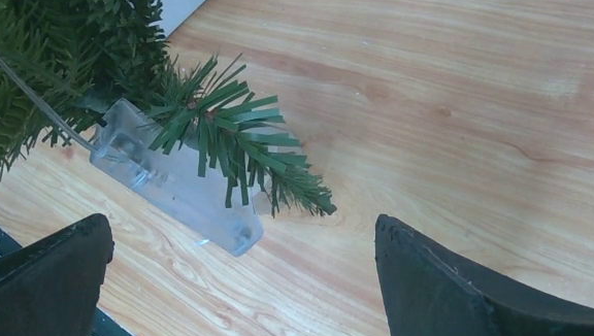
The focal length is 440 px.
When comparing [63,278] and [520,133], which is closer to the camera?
[63,278]

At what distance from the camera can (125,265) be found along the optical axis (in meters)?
0.39

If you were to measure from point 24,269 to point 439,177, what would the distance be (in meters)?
0.26

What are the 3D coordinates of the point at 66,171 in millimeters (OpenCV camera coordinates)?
(-246, 4, 449)

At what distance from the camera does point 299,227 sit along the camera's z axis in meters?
0.33

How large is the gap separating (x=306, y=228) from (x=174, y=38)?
0.23 m

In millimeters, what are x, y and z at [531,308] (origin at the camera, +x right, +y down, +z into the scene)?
(37, 23, 74)

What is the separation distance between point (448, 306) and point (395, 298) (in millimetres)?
34

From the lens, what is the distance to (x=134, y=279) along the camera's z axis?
0.38m

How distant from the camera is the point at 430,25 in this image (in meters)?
0.33

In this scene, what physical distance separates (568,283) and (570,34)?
152 millimetres

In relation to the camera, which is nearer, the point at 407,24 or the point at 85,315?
the point at 85,315

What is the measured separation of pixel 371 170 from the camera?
32.1 cm

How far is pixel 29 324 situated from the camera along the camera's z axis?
9.2cm

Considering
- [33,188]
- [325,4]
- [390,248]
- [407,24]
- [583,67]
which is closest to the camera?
[390,248]

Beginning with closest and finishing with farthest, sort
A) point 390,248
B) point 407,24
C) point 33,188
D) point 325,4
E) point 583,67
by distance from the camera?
1. point 390,248
2. point 583,67
3. point 407,24
4. point 325,4
5. point 33,188

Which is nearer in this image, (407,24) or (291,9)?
(407,24)

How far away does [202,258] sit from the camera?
14.22 inches

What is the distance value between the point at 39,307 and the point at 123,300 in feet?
1.04

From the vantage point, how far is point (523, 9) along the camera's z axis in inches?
11.97

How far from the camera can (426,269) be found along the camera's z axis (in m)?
0.10

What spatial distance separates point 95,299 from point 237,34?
12.13 inches

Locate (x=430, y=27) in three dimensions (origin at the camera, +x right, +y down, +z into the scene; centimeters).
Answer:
(9.4, -10.0, 32.6)
